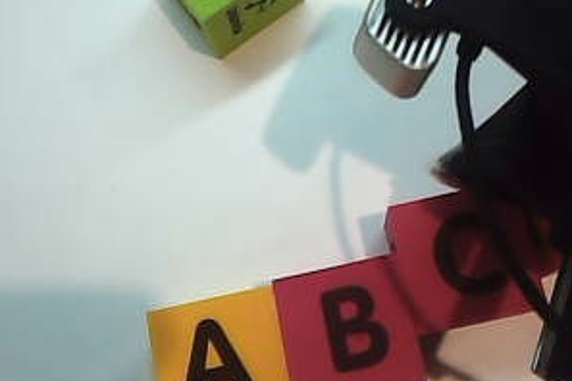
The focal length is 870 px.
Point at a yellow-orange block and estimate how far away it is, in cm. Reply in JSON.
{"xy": [220, 364], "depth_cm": 33.1}
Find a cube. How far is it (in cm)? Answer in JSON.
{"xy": [447, 264], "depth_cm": 33.7}
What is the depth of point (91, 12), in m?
0.429
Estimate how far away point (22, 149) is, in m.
0.412
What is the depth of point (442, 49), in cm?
23.5
